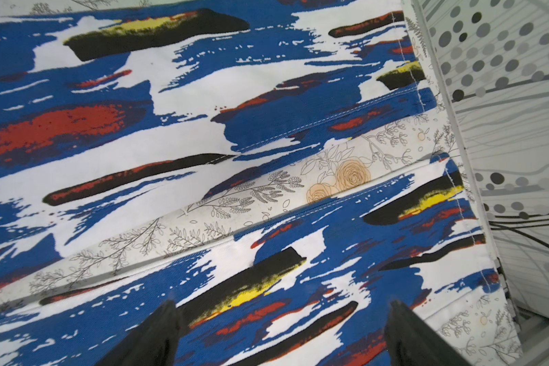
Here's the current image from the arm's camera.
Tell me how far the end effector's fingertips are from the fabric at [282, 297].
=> Around 0.125 metres to the fabric at [282, 297].
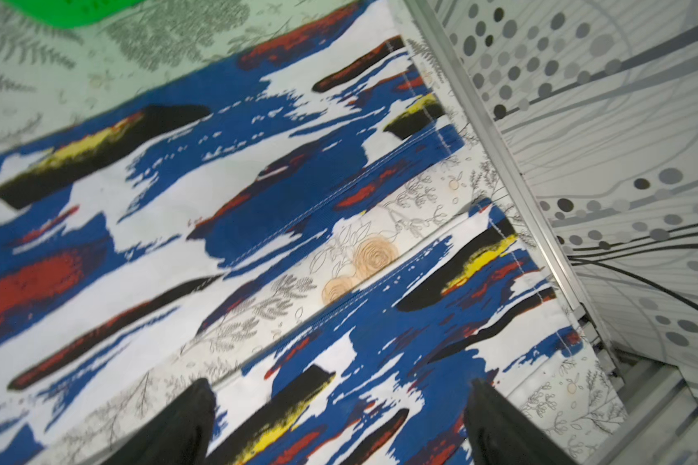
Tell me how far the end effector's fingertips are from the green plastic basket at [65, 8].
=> Around 0.291 metres to the green plastic basket at [65, 8].
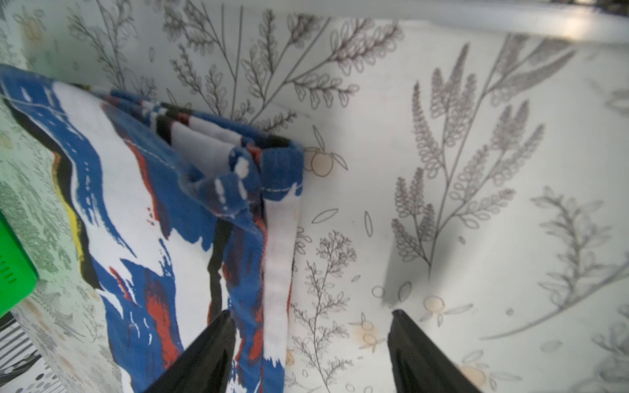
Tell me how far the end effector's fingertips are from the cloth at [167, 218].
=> Around 0.090 metres to the cloth at [167, 218].
